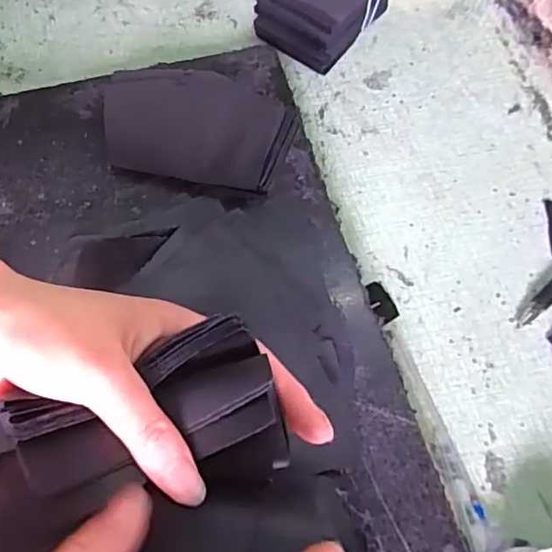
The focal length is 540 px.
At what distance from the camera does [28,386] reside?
0.212 m

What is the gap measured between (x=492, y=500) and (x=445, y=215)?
7.41 inches

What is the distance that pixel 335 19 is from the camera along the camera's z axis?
40.4 centimetres

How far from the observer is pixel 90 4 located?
1.415ft

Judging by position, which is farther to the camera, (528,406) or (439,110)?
(439,110)

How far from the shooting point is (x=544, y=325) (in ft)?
1.378

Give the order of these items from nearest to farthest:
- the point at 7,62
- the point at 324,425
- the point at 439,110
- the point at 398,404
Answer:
the point at 324,425
the point at 398,404
the point at 7,62
the point at 439,110

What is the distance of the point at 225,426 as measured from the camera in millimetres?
221

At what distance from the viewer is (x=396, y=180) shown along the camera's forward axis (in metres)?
0.435

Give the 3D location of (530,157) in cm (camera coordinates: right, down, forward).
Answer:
(19.7, -9.7, 46.4)

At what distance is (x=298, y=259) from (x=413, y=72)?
217 mm

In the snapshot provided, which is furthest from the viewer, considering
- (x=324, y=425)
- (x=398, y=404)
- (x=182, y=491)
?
(x=398, y=404)

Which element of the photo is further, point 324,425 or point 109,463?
point 324,425

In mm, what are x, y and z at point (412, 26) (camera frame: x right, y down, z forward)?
(119, -224, 489)

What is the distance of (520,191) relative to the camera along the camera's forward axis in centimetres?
45.2

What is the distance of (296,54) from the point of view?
0.441 metres

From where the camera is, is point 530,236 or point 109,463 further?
point 530,236

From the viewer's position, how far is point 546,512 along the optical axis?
0.384 metres

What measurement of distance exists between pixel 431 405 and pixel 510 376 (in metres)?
0.059

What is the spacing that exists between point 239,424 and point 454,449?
21.1 cm

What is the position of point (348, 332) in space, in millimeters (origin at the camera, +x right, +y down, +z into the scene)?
(41, 33, 353)

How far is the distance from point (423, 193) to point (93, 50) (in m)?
0.290

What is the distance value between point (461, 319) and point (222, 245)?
184 mm
